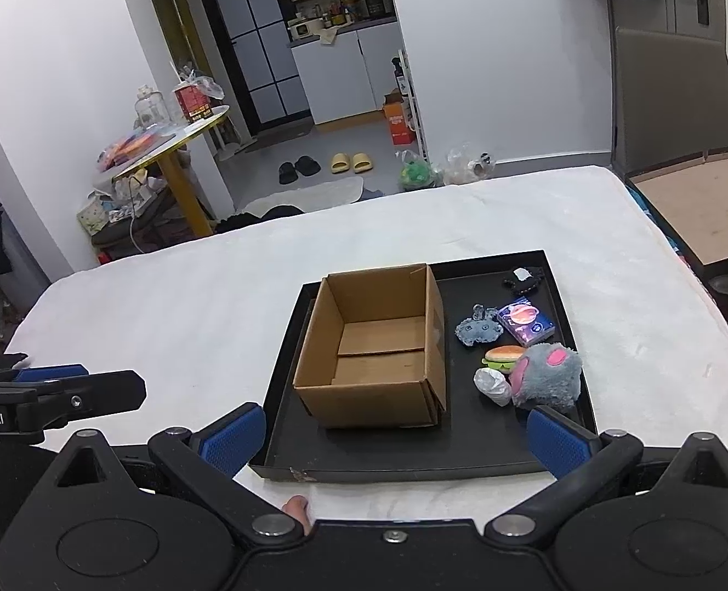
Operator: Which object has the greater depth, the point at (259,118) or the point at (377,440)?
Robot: the point at (259,118)
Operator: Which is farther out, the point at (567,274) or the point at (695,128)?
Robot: the point at (695,128)
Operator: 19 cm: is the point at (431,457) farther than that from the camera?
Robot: yes
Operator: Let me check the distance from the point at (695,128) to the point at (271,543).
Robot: 110.4 cm
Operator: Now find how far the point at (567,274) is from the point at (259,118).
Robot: 324.7 cm
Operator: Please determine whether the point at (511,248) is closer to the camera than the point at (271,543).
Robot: no
